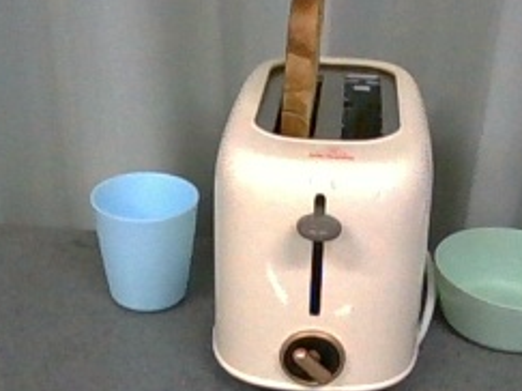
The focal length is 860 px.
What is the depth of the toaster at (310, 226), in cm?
50.3
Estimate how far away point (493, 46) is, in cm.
64.4
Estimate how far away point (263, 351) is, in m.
0.529
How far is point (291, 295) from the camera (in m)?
0.502
